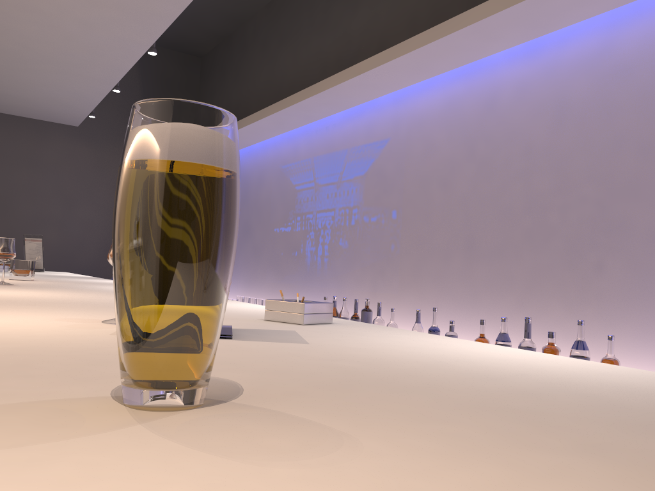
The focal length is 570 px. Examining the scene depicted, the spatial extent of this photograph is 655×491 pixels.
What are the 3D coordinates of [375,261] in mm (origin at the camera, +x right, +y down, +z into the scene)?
(336, 115, 3996)

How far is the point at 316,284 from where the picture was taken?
463 centimetres

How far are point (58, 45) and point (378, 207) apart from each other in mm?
2361

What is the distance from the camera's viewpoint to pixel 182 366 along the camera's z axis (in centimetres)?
45

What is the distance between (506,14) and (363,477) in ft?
8.73

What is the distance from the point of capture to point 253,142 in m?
5.42

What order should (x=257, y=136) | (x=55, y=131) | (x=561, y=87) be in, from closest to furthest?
(x=561, y=87), (x=257, y=136), (x=55, y=131)

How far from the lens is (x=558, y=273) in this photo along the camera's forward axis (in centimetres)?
277

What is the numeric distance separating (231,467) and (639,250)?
8.31 ft

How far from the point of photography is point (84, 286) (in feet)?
8.90

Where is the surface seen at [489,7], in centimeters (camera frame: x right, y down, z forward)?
(74, -109, 261)

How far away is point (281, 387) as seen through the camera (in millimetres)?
576

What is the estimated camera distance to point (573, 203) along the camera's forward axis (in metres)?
2.73

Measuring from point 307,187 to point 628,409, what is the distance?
14.4 feet

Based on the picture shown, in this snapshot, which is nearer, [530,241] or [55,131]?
[530,241]

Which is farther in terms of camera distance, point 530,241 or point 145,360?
point 530,241

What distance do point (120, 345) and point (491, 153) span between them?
299 centimetres

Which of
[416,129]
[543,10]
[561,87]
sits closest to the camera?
[543,10]

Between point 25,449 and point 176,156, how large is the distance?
23 centimetres

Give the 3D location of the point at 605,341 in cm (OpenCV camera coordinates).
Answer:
(124, 43, 254)

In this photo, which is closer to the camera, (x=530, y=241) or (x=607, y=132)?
(x=607, y=132)

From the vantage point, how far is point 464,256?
3.29 m

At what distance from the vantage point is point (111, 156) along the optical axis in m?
6.88
